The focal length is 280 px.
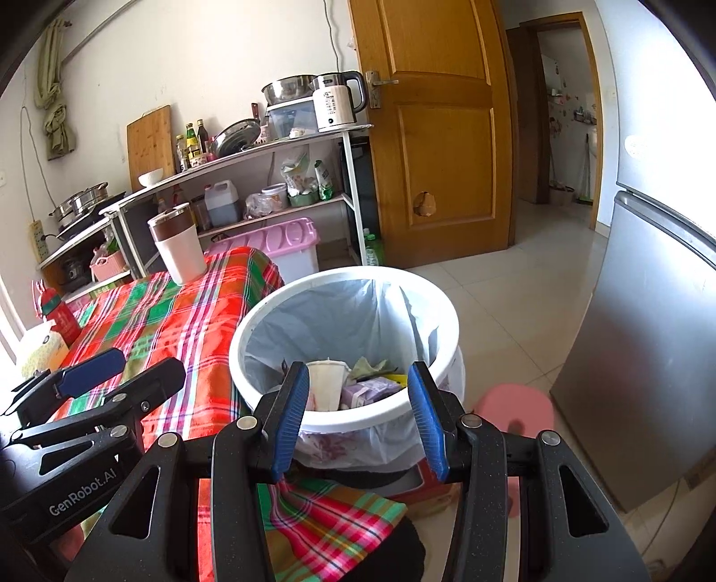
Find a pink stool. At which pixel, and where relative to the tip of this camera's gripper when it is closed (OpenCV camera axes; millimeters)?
(515, 408), offset (347, 197, 369)

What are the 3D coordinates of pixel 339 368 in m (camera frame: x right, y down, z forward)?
(-0.018, 0.074, 0.300)

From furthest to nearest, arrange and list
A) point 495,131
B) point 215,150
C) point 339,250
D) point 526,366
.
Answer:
point 339,250 > point 495,131 > point 215,150 > point 526,366

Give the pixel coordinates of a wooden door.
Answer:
[439, 134]

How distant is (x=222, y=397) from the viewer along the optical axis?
0.22 meters

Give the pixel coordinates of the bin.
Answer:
(251, 323)

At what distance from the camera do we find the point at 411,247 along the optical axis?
132.5cm

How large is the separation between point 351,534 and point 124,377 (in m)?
0.32

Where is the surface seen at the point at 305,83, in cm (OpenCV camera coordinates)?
(-21.7, -94.2, 90.4)

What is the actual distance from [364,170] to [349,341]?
1023 mm

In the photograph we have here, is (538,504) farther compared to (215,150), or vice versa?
(215,150)

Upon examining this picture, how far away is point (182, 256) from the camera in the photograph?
16.06 inches

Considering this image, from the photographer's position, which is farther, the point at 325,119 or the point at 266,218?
the point at 266,218

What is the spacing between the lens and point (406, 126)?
39.74 inches

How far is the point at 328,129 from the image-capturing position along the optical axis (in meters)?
0.85

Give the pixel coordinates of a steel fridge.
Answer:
(649, 358)

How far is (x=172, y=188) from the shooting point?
3.500ft

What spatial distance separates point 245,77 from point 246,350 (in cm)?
145.9

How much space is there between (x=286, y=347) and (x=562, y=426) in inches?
29.58

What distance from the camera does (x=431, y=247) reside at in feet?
4.40

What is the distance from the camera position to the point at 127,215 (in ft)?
2.78

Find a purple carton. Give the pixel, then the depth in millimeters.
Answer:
(372, 390), 296 millimeters
